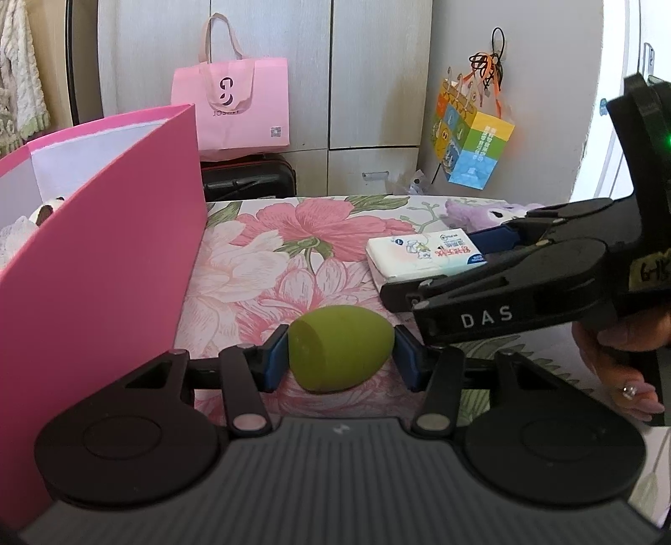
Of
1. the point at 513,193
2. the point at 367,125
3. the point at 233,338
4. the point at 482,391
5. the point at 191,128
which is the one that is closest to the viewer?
the point at 482,391

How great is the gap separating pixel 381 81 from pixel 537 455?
104.3 centimetres

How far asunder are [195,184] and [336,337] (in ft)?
0.602

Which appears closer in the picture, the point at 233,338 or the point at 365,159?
the point at 233,338

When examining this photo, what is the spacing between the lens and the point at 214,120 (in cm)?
68.7

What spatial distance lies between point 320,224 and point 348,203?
47 millimetres

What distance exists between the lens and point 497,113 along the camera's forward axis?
611 millimetres

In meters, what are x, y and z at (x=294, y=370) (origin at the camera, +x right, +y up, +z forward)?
(-0.019, -0.049, 0.131)

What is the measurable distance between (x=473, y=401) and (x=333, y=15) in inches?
38.53

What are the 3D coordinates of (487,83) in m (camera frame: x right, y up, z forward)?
(0.365, 0.435, 0.621)

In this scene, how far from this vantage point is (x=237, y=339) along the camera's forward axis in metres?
0.169

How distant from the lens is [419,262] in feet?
0.661

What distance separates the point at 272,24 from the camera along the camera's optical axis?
2.240ft

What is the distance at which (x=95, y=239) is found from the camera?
8.4 centimetres

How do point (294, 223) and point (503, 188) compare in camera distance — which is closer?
point (294, 223)

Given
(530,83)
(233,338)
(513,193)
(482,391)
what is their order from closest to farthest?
(482,391) → (233,338) → (530,83) → (513,193)

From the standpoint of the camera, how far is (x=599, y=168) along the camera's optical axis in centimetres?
45.4

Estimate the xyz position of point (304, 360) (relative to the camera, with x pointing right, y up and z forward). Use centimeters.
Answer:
(-1.5, -4.2, 12.8)

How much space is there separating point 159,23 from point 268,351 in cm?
94.6

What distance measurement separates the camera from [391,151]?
3.439 feet

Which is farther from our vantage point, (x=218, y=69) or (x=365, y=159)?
(x=365, y=159)

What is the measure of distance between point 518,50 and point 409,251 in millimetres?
693

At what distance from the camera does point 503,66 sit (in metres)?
0.594
